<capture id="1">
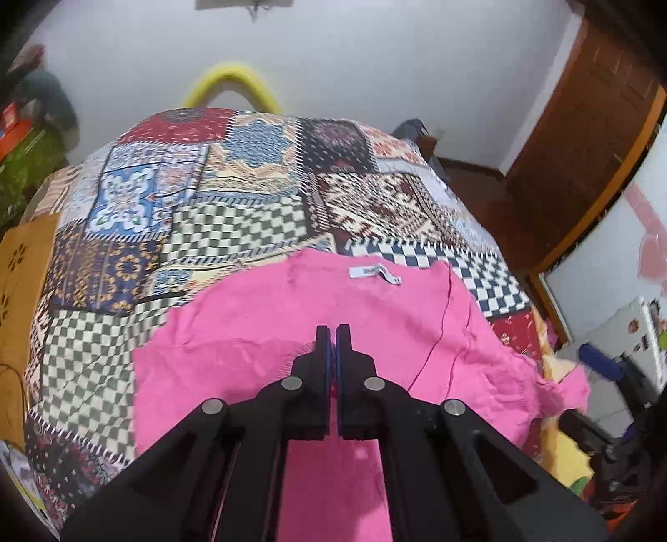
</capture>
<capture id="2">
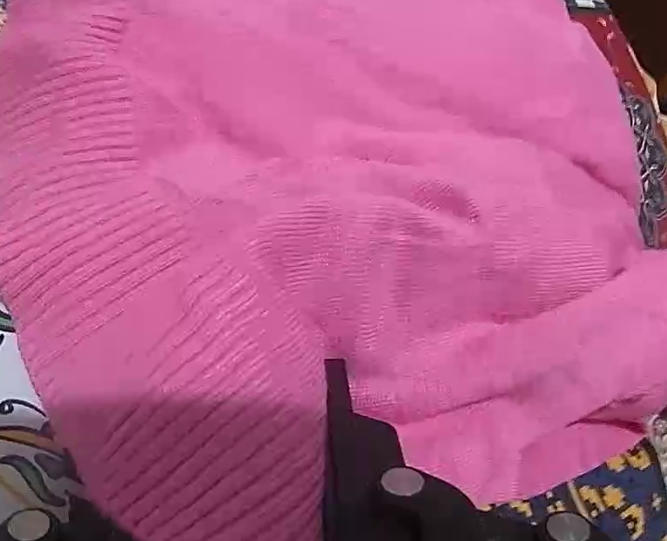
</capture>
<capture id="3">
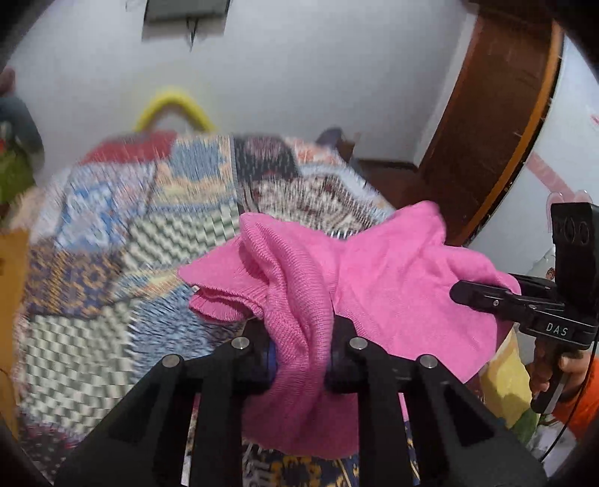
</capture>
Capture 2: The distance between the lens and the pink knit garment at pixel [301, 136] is 14.9 cm.
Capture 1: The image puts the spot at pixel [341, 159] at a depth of 45.6 cm.
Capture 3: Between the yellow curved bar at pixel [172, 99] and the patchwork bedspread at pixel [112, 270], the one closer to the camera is the patchwork bedspread.
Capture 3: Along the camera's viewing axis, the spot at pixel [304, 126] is 135.7 cm out.
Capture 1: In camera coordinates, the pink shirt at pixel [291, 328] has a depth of 20.8 cm.
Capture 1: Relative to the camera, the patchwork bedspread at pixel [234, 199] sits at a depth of 35.0 cm.
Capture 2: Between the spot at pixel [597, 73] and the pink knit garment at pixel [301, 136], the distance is 17.1 cm.
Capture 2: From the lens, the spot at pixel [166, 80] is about 13.5 cm away.
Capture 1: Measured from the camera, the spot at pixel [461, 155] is 163.4 cm away.
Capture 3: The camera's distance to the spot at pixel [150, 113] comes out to 86.3 cm.
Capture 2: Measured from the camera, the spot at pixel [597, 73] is 22.9 cm away.
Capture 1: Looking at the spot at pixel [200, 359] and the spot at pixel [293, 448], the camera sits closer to the spot at pixel [293, 448].
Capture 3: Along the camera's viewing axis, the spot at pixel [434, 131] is 172.2 cm out.
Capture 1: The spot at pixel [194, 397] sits 15.8 cm from the camera.
